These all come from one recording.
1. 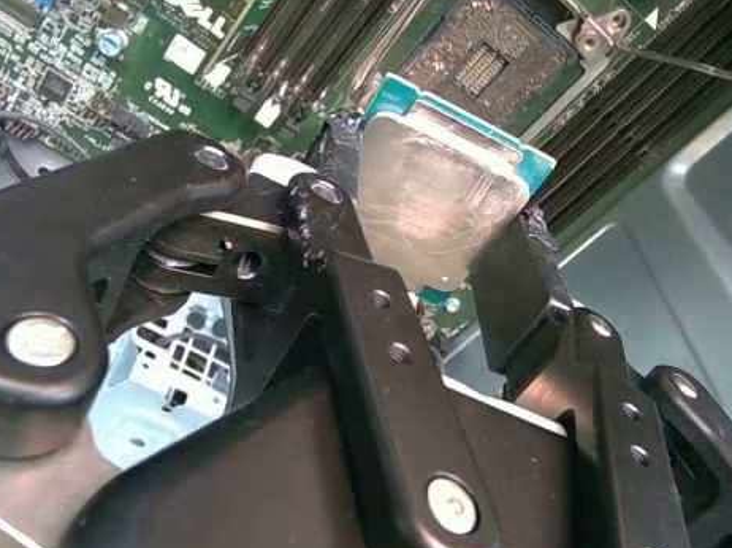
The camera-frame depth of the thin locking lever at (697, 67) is twenty-four centimetres.
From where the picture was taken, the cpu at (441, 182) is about fourteen centimetres away.
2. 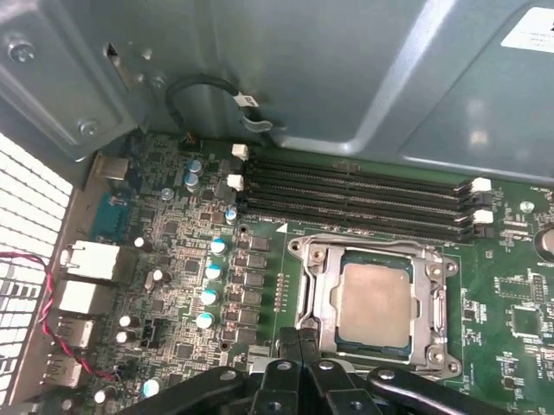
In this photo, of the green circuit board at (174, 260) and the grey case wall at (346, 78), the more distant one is the green circuit board.
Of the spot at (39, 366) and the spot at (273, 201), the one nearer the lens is the spot at (39, 366).
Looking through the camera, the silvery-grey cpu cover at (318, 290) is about nineteen centimetres away.
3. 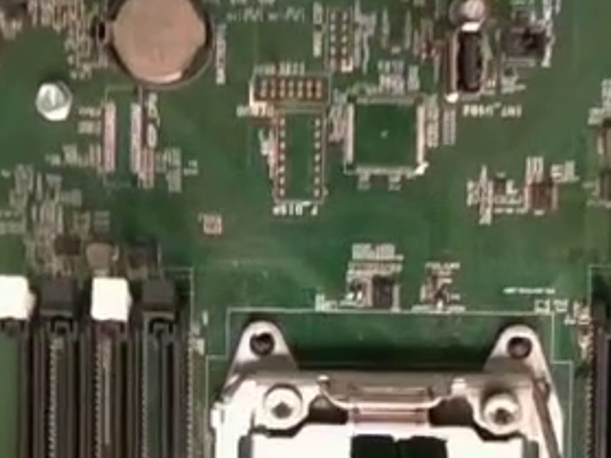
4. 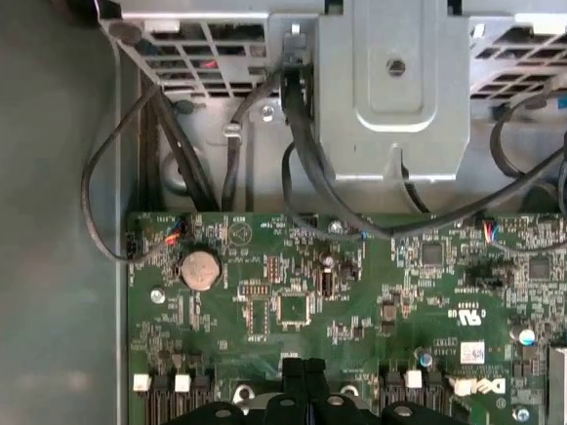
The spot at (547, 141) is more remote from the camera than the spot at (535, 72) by five centimetres.
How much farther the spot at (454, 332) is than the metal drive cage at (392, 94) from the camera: eight centimetres.
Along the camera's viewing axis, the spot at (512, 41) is fourteen centimetres out.
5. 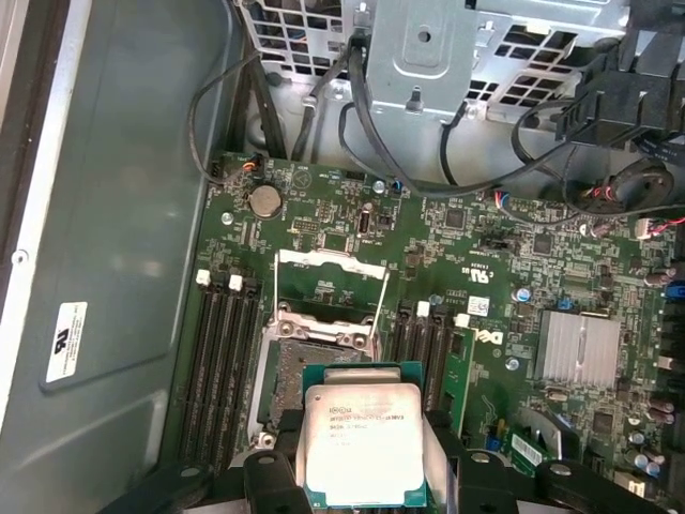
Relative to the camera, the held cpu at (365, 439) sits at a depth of fifteen centimetres.
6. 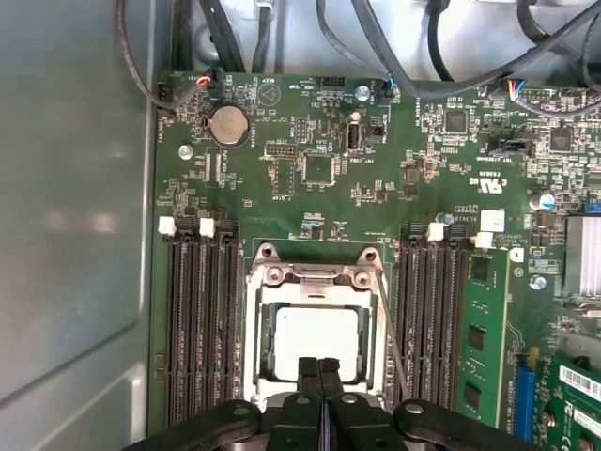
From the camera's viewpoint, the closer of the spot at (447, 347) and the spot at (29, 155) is the spot at (29, 155).
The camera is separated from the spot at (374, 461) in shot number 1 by seven centimetres.
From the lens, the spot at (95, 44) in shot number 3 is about nineteen centimetres away.
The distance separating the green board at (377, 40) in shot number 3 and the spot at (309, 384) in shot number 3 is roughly seven centimetres.
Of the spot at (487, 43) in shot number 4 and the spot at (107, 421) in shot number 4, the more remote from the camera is the spot at (107, 421) in shot number 4.
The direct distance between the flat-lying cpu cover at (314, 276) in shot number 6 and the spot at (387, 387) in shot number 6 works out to seven centimetres.
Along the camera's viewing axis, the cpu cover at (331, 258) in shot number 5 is twenty-seven centimetres out.
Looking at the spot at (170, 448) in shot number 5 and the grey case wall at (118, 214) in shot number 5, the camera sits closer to the grey case wall at (118, 214) in shot number 5.
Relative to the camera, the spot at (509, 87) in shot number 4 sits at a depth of nineteen centimetres.
